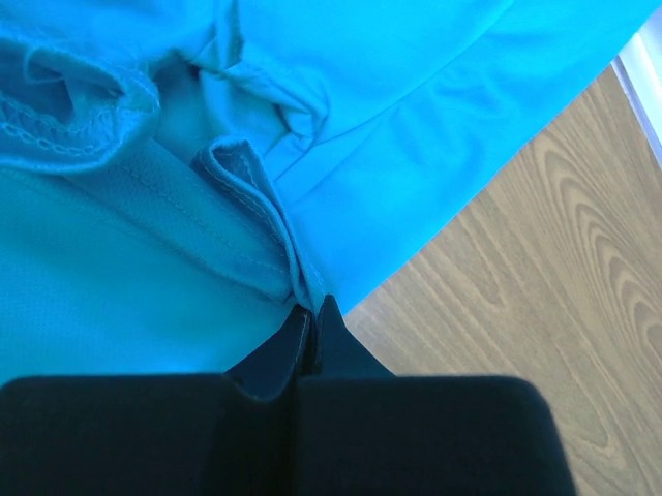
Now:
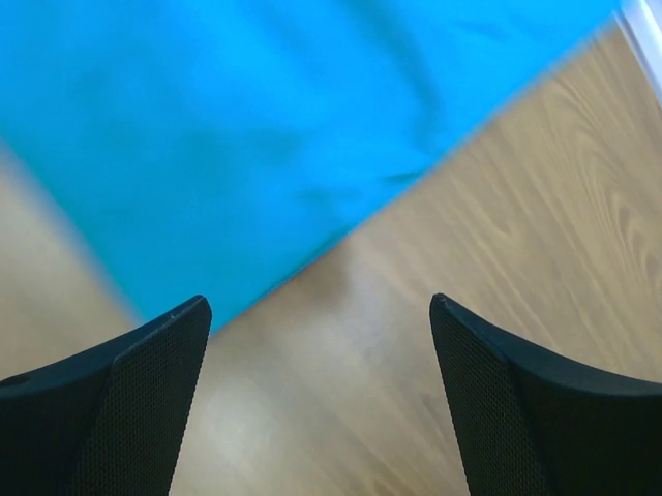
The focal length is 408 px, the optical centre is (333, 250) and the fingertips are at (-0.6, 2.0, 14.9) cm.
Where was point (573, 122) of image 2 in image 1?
[564, 176]
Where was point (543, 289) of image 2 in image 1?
[534, 354]
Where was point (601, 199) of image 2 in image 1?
[592, 254]
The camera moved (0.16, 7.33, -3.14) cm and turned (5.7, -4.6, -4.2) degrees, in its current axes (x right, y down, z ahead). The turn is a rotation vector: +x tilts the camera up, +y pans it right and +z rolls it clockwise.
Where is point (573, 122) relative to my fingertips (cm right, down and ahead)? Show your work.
Match in image 1: (564, 176)
Lens distortion: small
With the camera's turn undone = (564, 176) rotated by (-5.7, 4.6, 4.2) degrees = (610, 234)
Parallax in y = 234 - 122 = 112 px
Pixels from centre = 234 - 250 = -16 px
Depth = (focal length · move down - pixels from centre · move ahead) / parallax = (408 · 7.33 - (-16) · (-3.14)) / 112 = (2990.64 - 50.24) / 112 = 2940.4 / 112 = 26.3 cm
Right of the camera ≈ 15.7 cm
Down from the camera ≈ -8.3 cm
Offset = (right, down, depth) - fingertips = (15.7, -8.3, 26.3) - (-0.6, 2.0, 14.9) = (16.3, -10.3, 11.4) cm
Would the fingertips close on that exact spot? no
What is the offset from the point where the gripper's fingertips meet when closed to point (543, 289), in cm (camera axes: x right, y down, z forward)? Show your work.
Match in image 1: (534, 354)
Lens distortion: small
With the camera's turn undone = (534, 354) rotated by (-5.7, 4.6, 4.2) degrees = (574, 421)
Parallax in y = 421 - 289 = 132 px
Pixels from centre = 421 - 250 = 171 px
Depth = (focal length · move down - pixels from centre · move ahead) / parallax = (408 · 7.33 - 171 · (-3.14)) / 132 = (2990.64 - (-536.94)) / 132 = 3527.58 / 132 = 26.7 cm
Right of the camera ≈ 13.9 cm
Down from the camera ≈ 2.6 cm
Offset = (right, down, depth) - fingertips = (13.9, 2.6, 26.7) - (-0.6, 2.0, 14.9) = (14.5, 0.6, 11.8) cm
Would the fingertips close on that exact spot? no
